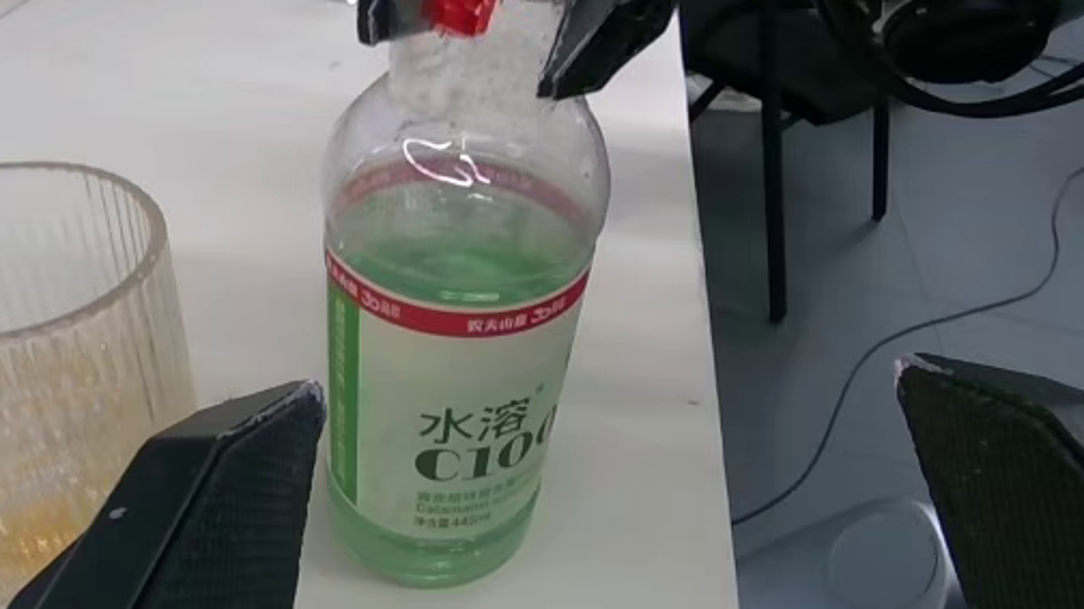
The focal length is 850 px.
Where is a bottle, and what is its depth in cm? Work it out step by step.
Pixel: (463, 183)
Endpoints: (324, 183), (608, 199)
Span in the image = √((608 − 324)² + (199 − 183)²) = 284 px
True span ≈ 6.0 cm
Distance from the camera = focal length × true span / span in the image = 850 × 6.0 / 284 = 18.0 cm
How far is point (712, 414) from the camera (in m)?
0.304
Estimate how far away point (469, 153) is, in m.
0.166
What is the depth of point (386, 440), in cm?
20.2
